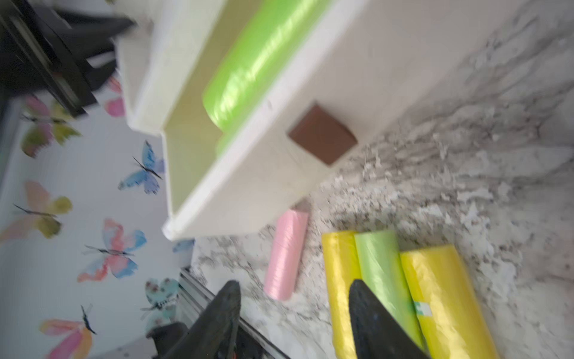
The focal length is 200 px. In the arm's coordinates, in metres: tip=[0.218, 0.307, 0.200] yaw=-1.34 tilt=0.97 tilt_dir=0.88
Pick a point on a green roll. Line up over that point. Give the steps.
Green roll: pixel (377, 246)
Where the gripper would land: (389, 261)
Gap right in the image ≈ -0.009 m
Gap up in the image ≈ 0.014 m
Image right, in the arm's axes = (cos(yaw), sin(yaw)) = (cos(-1.34), sin(-1.34)) = (0.229, -0.973)
Image up, in the arm's axes = (-sin(yaw), cos(yaw)) = (0.973, 0.229)
Move = gap right × image right + gap up × image up = -0.009 × (0.229, -0.973) + 0.014 × (0.973, 0.229) = (0.012, 0.012) m
New position = tip + move = (0.218, 0.307) + (0.012, 0.012) = (0.230, 0.319) m
Distance to move = √(0.012² + 0.012²) = 0.017 m
Lined up before the move (within 0.02 m)? 0.017 < 0.02, so yes
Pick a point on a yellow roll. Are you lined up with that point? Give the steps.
Yellow roll: pixel (453, 325)
Where the gripper would land: (389, 261)
Gap right in the image ≈ 0.045 m
Gap up in the image ≈ -0.044 m
Image right, in the arm's axes = (cos(yaw), sin(yaw)) = (cos(-1.34), sin(-1.34)) = (0.229, -0.973)
Image up, in the arm's axes = (-sin(yaw), cos(yaw)) = (0.973, 0.229)
Move = gap right × image right + gap up × image up = 0.045 × (0.229, -0.973) + (-0.044) × (0.973, 0.229) = (-0.033, -0.054) m
New position = tip + move = (0.218, 0.307) + (-0.033, -0.054) = (0.185, 0.253) m
Distance to move = √((-0.033)² + (-0.054)²) = 0.063 m
Lined up (within 0.02 m)? 0.063 ≥ 0.02, so no
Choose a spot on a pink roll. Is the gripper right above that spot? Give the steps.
Pink roll: pixel (282, 271)
Where the gripper would land: (389, 261)
Gap right in the image ≈ -0.159 m
Gap up in the image ≈ -0.026 m
Image right, in the arm's axes = (cos(yaw), sin(yaw)) = (cos(-1.34), sin(-1.34)) = (0.229, -0.973)
Image up, in the arm's axes = (-sin(yaw), cos(yaw)) = (0.973, 0.229)
Move = gap right × image right + gap up × image up = -0.159 × (0.229, -0.973) + (-0.026) × (0.973, 0.229) = (-0.062, 0.149) m
New position = tip + move = (0.218, 0.307) + (-0.062, 0.149) = (0.156, 0.456) m
Distance to move = √((-0.062)² + 0.149²) = 0.161 m
Lined up (within 0.02 m)? 0.161 ≥ 0.02, so no
